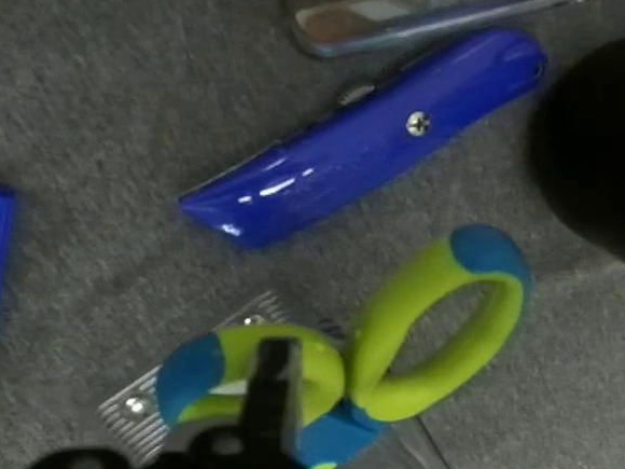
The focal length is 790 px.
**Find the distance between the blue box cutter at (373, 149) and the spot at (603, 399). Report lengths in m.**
Roughly 0.200 metres

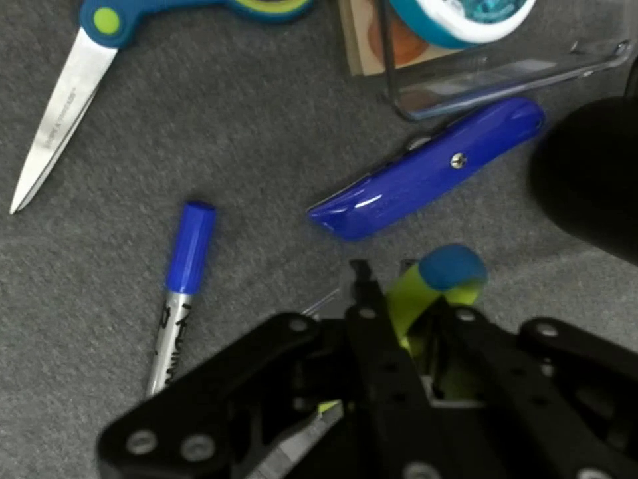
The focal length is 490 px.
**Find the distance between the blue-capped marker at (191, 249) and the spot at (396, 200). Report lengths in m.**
Roughly 0.109 metres

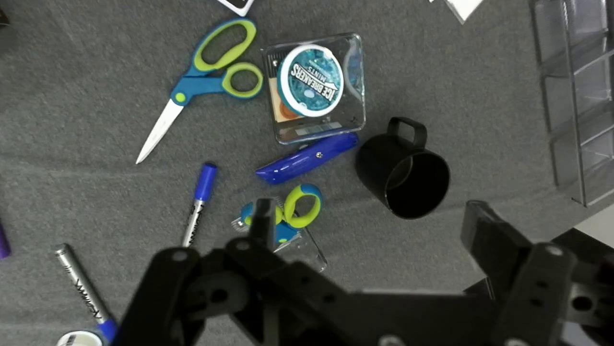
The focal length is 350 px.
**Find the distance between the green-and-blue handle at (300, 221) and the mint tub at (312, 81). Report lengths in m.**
Roughly 0.153 metres

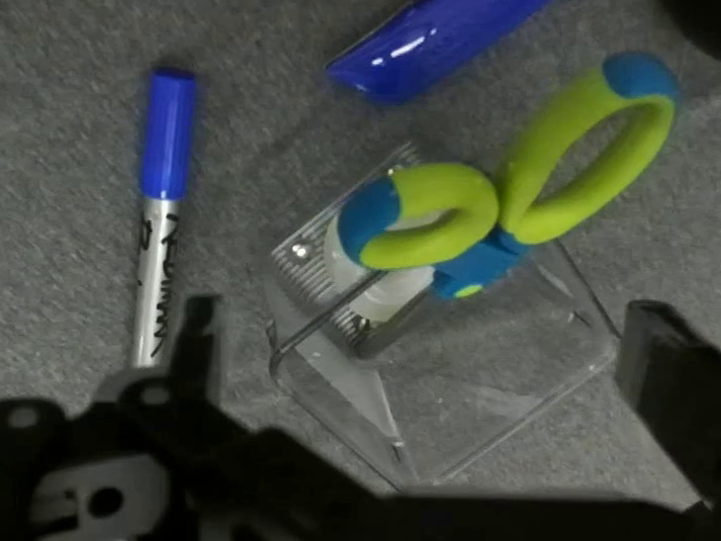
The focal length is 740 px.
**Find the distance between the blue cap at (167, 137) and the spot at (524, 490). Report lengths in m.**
Roughly 0.316 metres

